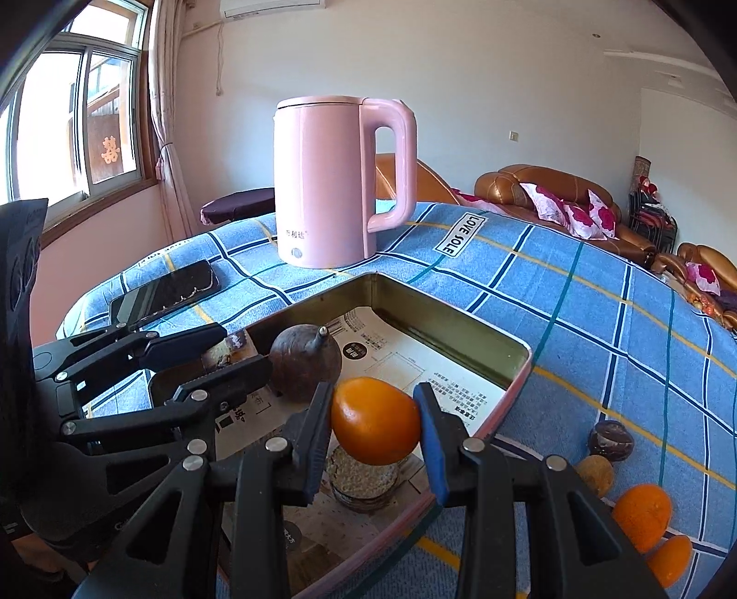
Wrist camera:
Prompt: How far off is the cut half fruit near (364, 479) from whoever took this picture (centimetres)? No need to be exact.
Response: Somewhere near 11 cm.

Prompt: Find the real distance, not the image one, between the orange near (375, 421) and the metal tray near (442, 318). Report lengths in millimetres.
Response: About 126 mm, straight-line.

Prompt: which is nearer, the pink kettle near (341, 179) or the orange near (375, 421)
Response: The orange is closer.

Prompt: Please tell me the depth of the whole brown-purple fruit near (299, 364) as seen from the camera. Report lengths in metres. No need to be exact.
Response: Approximately 0.16 m.

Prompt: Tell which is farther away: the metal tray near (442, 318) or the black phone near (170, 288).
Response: My answer is the black phone.

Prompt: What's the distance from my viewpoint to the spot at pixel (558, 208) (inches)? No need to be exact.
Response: 67 in from the camera.

